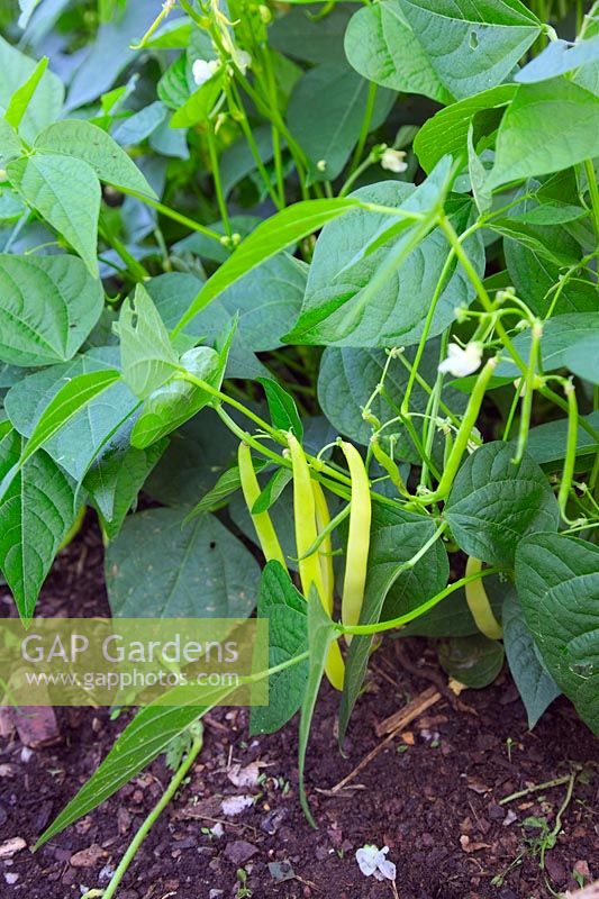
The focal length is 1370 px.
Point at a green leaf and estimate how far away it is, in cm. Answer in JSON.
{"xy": [314, 683], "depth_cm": 64.7}
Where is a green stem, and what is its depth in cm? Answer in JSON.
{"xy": [414, 611], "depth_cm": 73.7}
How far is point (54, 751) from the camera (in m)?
0.922
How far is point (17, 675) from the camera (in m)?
0.975
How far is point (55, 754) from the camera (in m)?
0.920
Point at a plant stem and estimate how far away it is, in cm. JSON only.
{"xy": [480, 290], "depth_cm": 65.9}
